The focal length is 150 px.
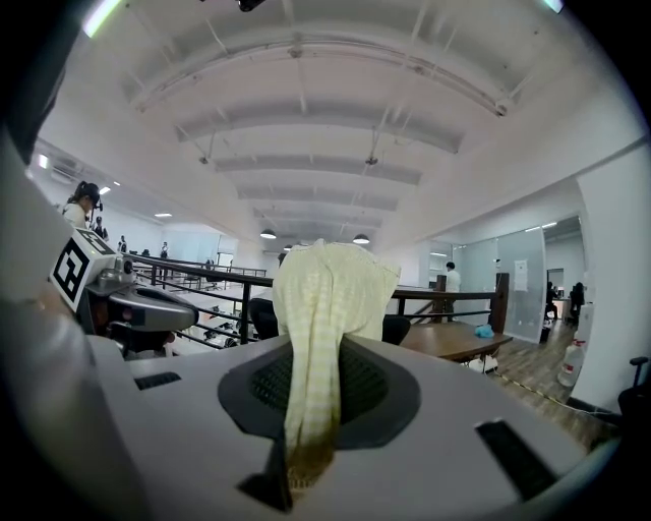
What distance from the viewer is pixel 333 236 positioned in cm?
635.0

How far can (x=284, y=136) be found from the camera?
2518mm

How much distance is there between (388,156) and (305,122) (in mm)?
1760

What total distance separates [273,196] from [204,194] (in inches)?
82.89

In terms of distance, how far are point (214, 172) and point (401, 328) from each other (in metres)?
5.228

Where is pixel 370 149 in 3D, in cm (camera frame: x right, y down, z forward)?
(89.4, -216.7, 263.5)

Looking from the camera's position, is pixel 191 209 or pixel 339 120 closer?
pixel 339 120

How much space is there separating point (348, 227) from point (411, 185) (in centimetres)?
285.1

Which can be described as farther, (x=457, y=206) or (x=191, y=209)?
(x=191, y=209)

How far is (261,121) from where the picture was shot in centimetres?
209.6

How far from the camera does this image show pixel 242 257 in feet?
18.987

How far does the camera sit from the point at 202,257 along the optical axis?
17.237 feet

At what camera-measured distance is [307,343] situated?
0.094 metres

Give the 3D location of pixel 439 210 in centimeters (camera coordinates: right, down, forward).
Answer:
(240.1, -99.9, 273.1)

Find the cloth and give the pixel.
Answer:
[315, 304]

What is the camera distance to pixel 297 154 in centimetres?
300.5

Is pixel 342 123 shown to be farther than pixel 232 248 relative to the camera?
No

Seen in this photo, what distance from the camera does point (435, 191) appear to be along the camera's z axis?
2.792m
